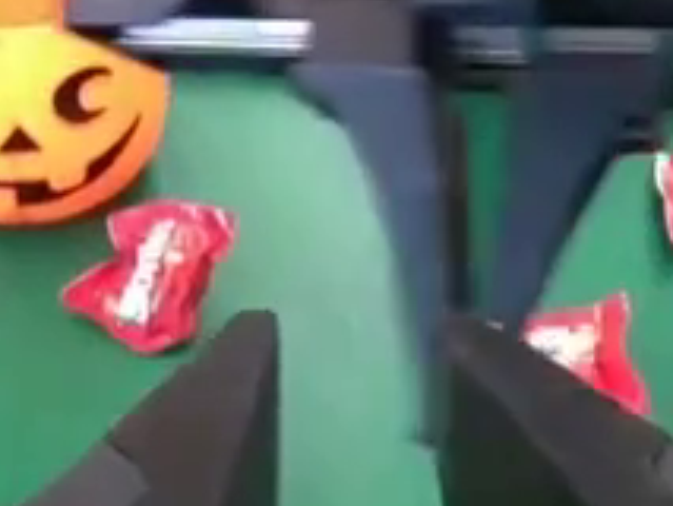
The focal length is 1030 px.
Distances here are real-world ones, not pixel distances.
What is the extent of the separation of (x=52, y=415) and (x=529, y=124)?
31.5 cm

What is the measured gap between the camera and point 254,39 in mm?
222

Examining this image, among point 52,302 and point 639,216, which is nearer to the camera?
point 52,302

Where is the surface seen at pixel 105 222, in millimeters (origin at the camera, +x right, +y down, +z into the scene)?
(-122, -16, 534)

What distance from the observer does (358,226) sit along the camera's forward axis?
0.555 meters

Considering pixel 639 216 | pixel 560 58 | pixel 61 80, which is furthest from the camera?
pixel 639 216

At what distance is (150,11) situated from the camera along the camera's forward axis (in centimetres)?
20.5

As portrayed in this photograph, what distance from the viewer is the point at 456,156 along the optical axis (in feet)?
0.695

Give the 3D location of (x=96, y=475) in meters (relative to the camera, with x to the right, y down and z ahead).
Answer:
(-0.016, 0.015, 0.069)

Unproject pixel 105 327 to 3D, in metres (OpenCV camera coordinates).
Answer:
(-0.110, 0.035, 0.483)

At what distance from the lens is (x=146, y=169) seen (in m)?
0.570

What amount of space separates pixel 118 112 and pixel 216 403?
426 mm

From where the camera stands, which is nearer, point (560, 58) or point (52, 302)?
point (560, 58)

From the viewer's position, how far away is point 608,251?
1.838 ft

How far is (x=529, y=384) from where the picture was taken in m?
0.087

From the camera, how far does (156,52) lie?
0.231m

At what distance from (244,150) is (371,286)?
124mm

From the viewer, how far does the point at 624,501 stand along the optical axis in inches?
2.68

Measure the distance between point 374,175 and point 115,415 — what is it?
28.1 centimetres

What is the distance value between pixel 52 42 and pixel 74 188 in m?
0.096

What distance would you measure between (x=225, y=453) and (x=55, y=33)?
39.0cm

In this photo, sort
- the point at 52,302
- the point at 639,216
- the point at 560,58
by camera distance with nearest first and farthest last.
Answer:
the point at 560,58
the point at 52,302
the point at 639,216
